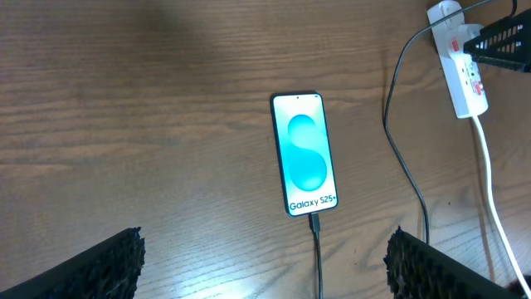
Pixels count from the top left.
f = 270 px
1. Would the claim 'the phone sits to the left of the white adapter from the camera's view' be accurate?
yes
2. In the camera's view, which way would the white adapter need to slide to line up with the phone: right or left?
left
